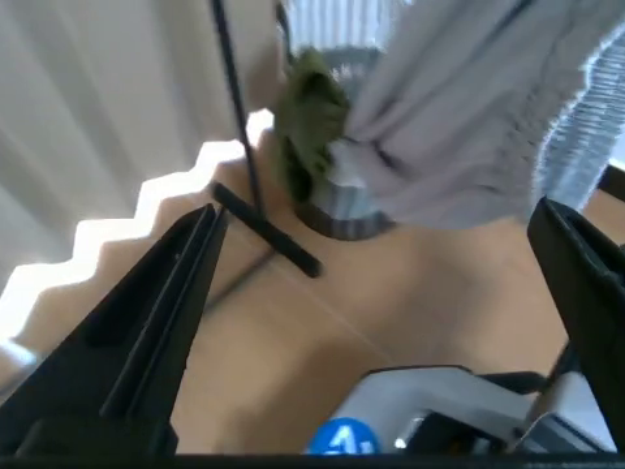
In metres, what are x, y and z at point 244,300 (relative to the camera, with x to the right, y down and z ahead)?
(-0.155, 0.152, 0.990)

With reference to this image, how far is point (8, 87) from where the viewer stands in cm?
74.3

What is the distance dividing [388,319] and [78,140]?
755 mm

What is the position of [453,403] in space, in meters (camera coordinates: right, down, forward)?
(0.207, 0.247, 0.600)

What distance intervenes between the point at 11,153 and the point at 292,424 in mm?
736

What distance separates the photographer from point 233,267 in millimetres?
1034

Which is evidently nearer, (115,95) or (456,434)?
(456,434)

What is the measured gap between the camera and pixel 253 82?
1.162 meters

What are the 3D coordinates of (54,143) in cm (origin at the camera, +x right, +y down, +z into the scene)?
(-49.5, -17.5, 85.1)

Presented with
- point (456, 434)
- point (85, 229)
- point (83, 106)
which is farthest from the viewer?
point (85, 229)

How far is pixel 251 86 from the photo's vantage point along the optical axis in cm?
116.7

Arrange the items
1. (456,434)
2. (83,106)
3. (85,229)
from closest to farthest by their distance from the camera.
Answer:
1. (456,434)
2. (83,106)
3. (85,229)

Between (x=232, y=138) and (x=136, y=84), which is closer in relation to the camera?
(x=136, y=84)

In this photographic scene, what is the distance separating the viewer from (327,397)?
0.878m

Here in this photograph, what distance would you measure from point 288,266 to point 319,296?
0.107m

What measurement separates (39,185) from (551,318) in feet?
3.807

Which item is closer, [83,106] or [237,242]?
[83,106]

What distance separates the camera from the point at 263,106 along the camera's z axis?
1.242 metres

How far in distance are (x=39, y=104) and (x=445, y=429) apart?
34.23 inches

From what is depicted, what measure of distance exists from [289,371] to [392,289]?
1.013 ft

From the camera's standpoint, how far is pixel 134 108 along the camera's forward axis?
3.080ft

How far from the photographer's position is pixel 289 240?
3.418 ft

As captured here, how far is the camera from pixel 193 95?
102.8 centimetres
